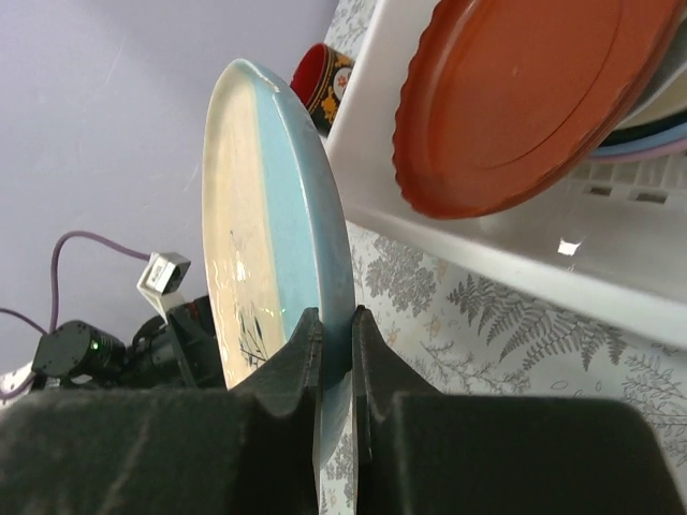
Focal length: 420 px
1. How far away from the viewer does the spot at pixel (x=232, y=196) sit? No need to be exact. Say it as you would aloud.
twenty-five centimetres
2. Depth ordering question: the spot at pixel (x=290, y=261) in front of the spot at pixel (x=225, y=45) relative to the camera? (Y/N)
Y
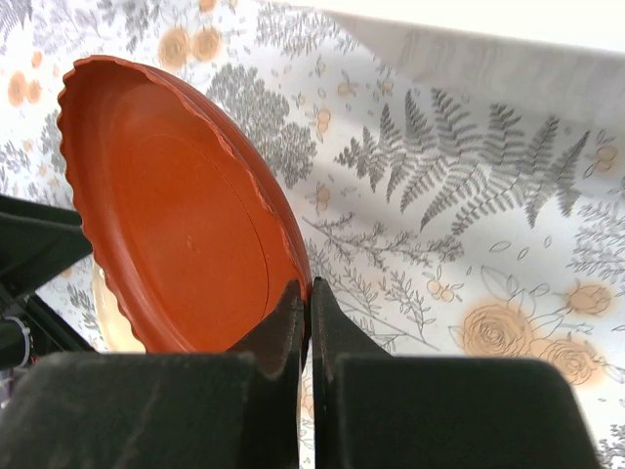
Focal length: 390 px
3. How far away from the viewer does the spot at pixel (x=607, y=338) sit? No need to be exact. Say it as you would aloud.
twenty-two centimetres
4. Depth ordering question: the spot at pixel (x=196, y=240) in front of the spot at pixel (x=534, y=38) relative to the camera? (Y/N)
N
